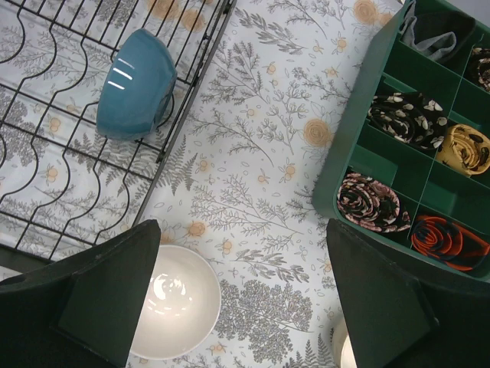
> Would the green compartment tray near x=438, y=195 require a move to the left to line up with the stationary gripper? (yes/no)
yes
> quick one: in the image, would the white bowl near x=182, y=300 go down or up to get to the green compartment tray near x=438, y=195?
up
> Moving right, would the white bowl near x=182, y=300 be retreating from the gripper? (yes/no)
no
